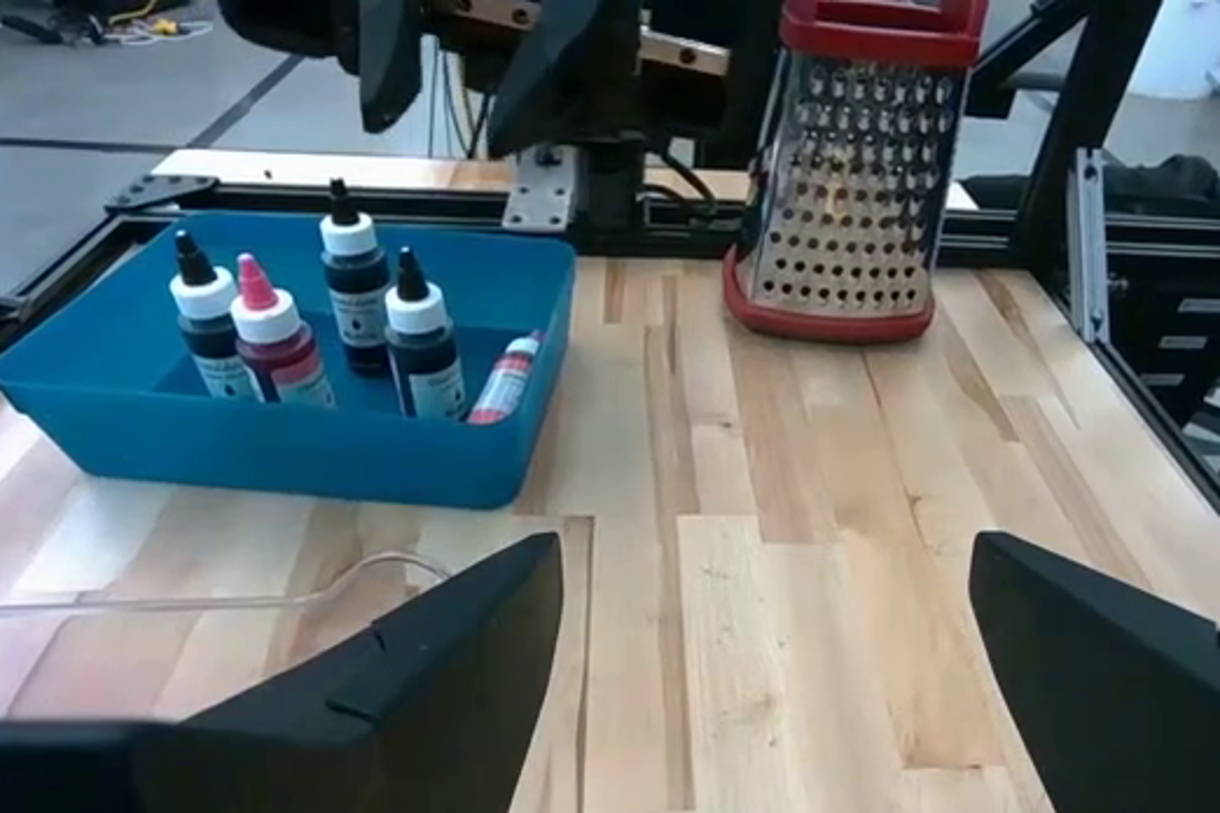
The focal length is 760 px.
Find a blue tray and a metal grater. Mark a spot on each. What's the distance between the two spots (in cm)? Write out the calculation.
Blue tray: at (368, 445), depth ≈ 36.1 cm
Metal grater: at (835, 253), depth ≈ 49.8 cm
Offset across the image ≈ 27.6 cm
Depth offset = 49.8 - 36.1 = 13.7 cm
Straight-line distance = √(offset across the image² + depth offset²) = √(27.6² + 13.7²) = 30.8 cm
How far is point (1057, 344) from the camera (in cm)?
56.3
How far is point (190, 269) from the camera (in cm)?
36.0
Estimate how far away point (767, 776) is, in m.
0.302
